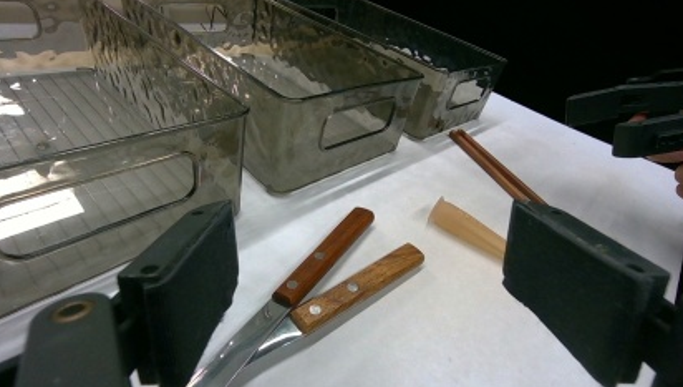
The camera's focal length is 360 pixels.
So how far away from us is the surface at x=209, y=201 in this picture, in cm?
I'd say 21.1 centimeters.
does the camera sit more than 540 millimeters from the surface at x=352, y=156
Nope
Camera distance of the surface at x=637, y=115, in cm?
It's 29.3 centimeters away.
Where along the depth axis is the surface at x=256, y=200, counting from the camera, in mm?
About 254 millimeters.
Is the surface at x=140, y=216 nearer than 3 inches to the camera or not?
Nope
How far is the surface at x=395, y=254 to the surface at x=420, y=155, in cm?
I'd say 16.0 centimeters.
